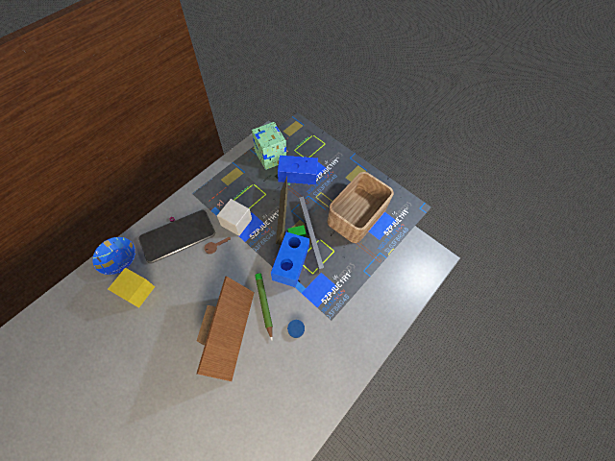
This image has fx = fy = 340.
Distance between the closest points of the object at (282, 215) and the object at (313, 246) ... 28 mm
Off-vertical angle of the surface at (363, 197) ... 88 degrees
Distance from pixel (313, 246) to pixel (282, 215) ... 92 mm
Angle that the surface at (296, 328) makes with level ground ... 0 degrees
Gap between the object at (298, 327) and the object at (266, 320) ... 28 mm
